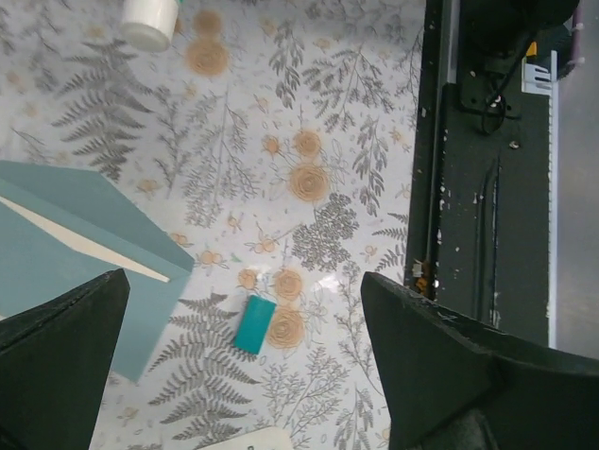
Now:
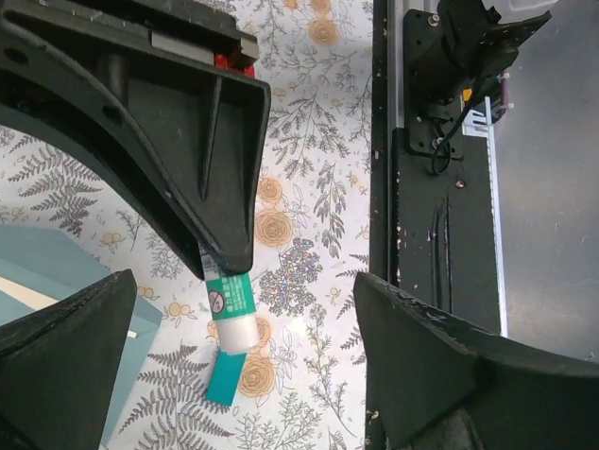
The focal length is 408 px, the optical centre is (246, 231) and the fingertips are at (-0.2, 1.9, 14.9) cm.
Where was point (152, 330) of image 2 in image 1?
[184, 276]
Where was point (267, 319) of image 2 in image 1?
[299, 272]
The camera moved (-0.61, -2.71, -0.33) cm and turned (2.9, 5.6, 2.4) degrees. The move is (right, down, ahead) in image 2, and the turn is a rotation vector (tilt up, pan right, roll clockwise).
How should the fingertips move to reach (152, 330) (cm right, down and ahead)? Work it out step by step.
In image 1: (184, 276)
Lens distortion: small
With the camera's turn undone = (184, 276) rotated by (-2.9, -5.6, -2.4) degrees = (144, 302)
Disparity in y = 302 - 330 = -28 px
Pixels from centre = 302 - 231 = 71 px
Depth = (focal length * move down - pixels from centre * move ahead) / disparity = (408 * (-2.71) - 71 * (-0.33)) / (-28) = (-1105.68 - (-23.43)) / (-28) = -1082.25 / (-28) = 38.7 cm
Right of the camera = (x - centre x) * depth / focal length = (152 - 246) * 38.7 / 408 = -8.9 cm
Down from the camera = (y - centre y) * depth / focal length = (330 - 231) * 38.7 / 408 = 9.4 cm
Offset = (right, down, depth) - fingertips = (-8.9, 9.4, 38.7) - (-0.2, 1.9, 14.9) = (-8.7, 7.5, 23.8) cm
Is that point where the fingertips would close? no
